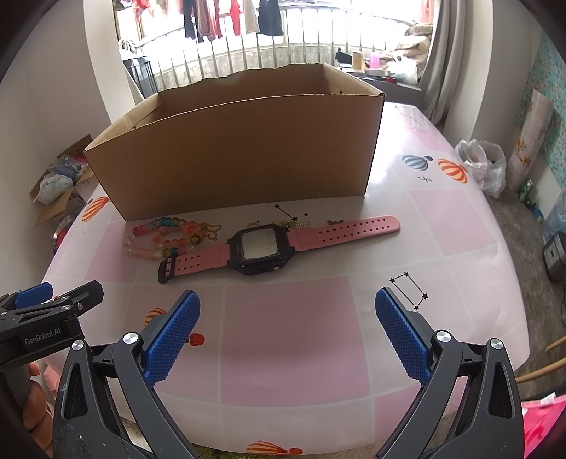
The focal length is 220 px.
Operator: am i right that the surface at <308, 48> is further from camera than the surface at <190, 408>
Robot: yes
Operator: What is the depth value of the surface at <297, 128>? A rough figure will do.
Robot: 149 millimetres
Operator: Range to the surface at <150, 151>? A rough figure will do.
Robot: 148 millimetres
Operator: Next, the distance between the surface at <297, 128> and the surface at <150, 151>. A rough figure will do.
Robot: 124 millimetres
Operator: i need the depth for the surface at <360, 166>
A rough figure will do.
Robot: 180 millimetres
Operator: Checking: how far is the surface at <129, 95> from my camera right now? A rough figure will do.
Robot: 831 millimetres
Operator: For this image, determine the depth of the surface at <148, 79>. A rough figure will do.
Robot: 1057 millimetres
